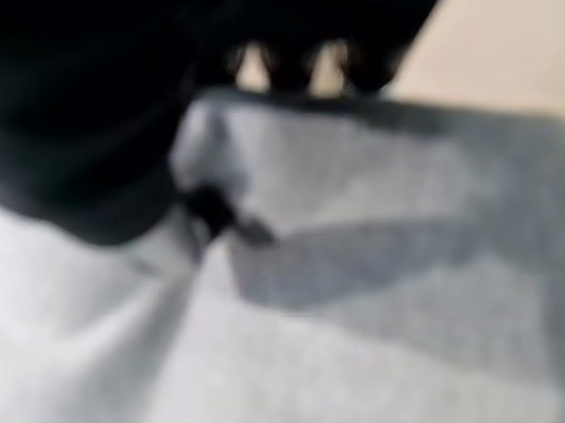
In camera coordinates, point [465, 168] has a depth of 11 cm.
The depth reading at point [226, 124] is 12 cm.
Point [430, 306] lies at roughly 10 cm from the camera.
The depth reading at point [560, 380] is 9 cm.
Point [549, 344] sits 9 cm from the camera.
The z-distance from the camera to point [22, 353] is 10 cm.
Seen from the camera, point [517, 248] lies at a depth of 10 cm.
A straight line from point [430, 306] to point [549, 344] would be 3 cm long.
